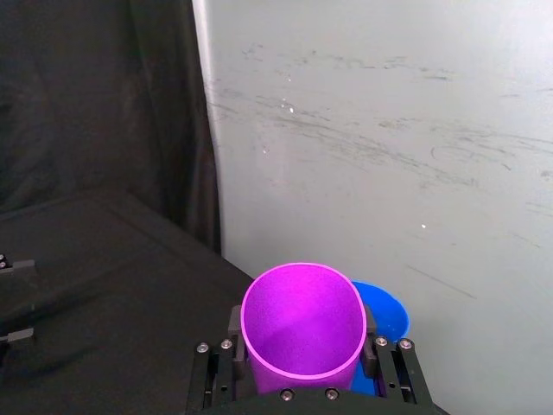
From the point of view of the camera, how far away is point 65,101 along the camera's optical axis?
26.32 inches

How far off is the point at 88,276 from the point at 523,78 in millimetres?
643

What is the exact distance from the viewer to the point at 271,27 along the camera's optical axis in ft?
2.201

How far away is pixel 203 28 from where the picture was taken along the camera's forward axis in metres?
0.801

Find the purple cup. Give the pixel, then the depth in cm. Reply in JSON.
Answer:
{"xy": [302, 322], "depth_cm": 17.3}

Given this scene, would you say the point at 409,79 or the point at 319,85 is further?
the point at 319,85

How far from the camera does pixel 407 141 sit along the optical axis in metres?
0.542

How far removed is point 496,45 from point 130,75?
668mm

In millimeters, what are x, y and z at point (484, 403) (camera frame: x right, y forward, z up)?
(369, 597, -346)

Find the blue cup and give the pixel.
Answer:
[386,316]

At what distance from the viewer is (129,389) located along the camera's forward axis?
0.352 meters

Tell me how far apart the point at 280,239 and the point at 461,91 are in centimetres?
53.6

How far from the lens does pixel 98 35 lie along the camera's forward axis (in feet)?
2.168

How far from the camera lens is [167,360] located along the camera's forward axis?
383mm

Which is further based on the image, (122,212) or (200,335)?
(122,212)

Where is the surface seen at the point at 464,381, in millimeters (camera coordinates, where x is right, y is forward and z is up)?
(342, 611, -315)

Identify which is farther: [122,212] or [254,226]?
[254,226]

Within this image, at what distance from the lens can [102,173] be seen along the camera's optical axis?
76.9 centimetres

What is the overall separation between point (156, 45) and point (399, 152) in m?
0.566
